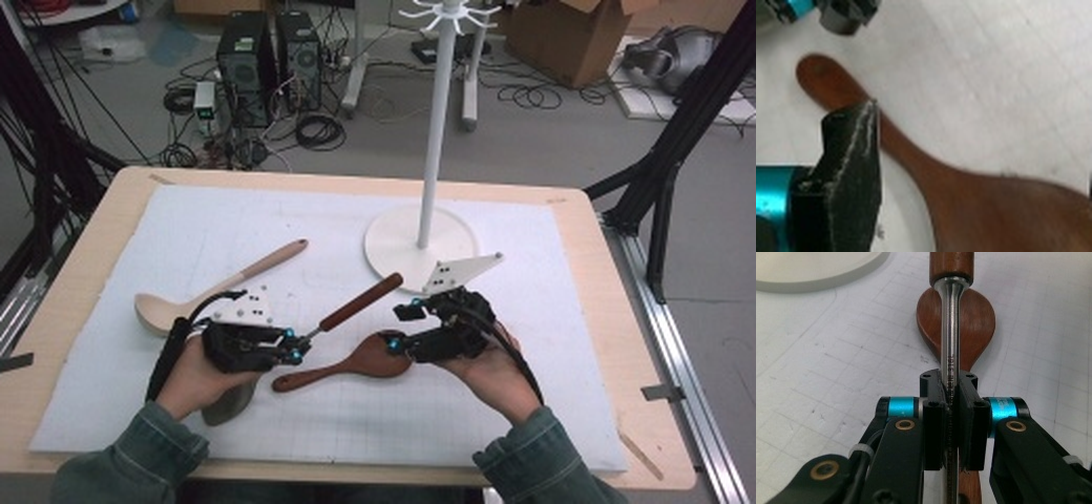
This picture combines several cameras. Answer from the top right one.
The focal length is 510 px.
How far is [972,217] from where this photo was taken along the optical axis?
210mm

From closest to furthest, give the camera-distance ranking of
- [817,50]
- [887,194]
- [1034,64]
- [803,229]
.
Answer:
1. [803,229]
2. [887,194]
3. [1034,64]
4. [817,50]

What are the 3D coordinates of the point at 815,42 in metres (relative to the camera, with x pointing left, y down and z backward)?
(0.064, -0.049, -0.299)

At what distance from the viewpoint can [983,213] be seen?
0.211 m

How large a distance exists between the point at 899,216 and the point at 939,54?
0.313ft

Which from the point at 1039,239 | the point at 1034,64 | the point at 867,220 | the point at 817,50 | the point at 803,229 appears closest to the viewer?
the point at 803,229

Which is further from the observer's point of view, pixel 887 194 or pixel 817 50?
pixel 817 50

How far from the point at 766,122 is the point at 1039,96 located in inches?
5.68

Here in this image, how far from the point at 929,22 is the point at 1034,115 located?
8.8cm

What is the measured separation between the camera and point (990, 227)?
208 mm

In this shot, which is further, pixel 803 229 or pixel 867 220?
pixel 867 220

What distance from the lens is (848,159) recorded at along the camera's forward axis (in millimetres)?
87

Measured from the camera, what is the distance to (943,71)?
273mm

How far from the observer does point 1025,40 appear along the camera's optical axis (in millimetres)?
275

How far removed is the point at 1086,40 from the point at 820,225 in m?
0.224

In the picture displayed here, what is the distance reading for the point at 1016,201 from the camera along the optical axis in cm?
21.1

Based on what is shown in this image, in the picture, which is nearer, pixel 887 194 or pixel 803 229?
pixel 803 229

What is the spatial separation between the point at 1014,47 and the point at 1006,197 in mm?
96

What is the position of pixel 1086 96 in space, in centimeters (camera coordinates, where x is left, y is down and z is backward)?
(-8.0, -1.4, -24.9)

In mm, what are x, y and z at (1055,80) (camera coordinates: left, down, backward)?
(-68, -23, -257)

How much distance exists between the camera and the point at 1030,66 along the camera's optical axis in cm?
26.5

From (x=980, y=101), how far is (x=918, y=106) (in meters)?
0.032

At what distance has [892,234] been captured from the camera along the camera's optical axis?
227 millimetres
